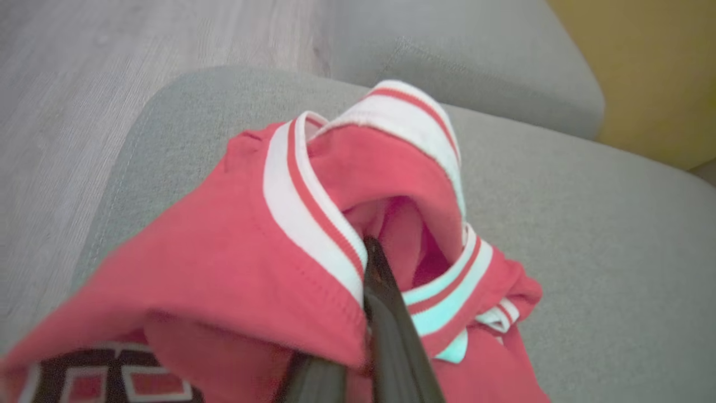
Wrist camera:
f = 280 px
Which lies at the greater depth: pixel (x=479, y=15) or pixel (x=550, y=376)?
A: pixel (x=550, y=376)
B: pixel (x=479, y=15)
B
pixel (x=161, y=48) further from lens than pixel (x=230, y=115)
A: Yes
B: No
A
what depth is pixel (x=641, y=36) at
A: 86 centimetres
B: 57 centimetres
B
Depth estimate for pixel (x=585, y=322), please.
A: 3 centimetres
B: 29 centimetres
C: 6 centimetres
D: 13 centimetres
B
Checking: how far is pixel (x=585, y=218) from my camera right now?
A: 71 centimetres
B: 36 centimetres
B
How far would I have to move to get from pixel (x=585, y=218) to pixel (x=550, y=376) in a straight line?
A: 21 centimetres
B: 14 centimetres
A
